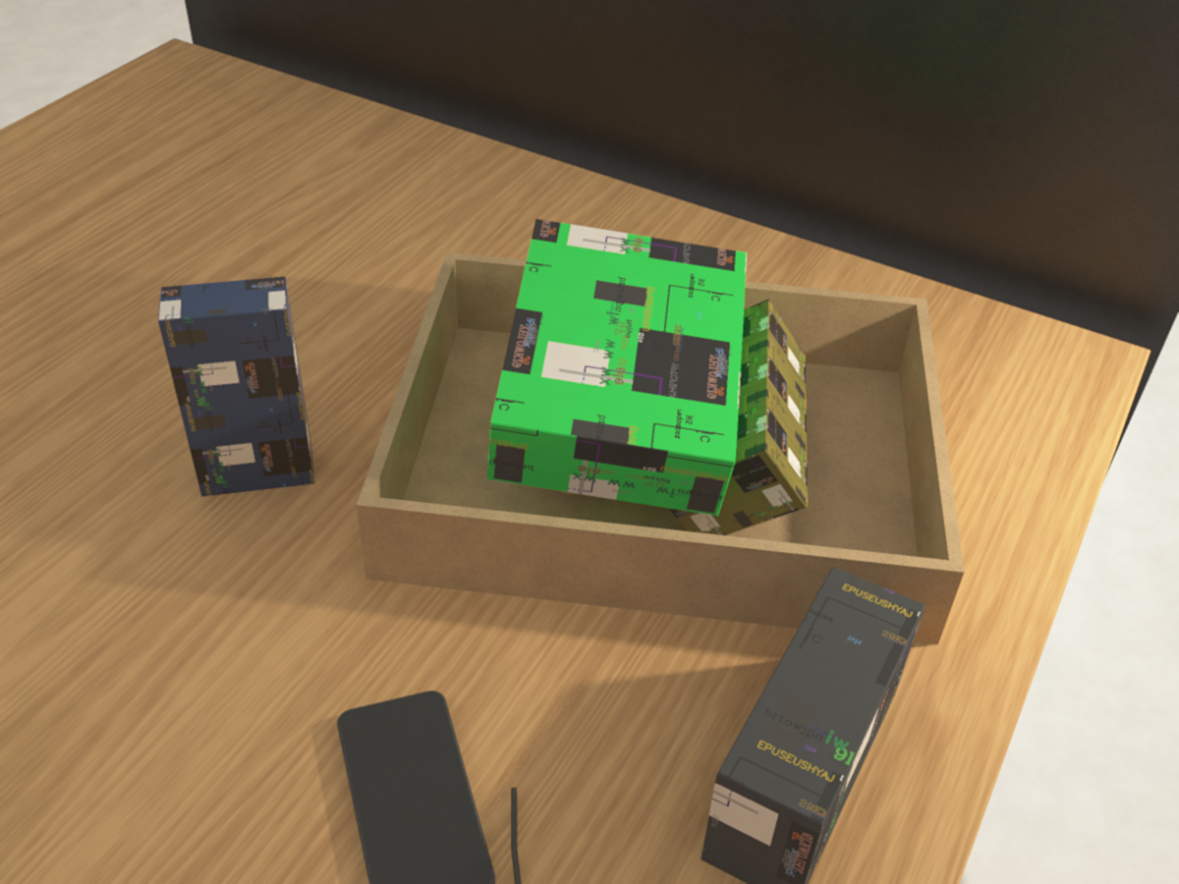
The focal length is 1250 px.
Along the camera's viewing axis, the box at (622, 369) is 86.3cm out.
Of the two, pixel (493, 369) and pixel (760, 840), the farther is pixel (493, 369).
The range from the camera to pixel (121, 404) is 100.8cm.
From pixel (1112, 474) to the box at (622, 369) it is 173.8cm.
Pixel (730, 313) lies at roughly 90.9cm from the camera.
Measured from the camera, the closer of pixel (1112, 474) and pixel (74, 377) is pixel (74, 377).
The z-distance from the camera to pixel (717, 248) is 95.2cm.
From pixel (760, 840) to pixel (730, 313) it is 38.3cm.
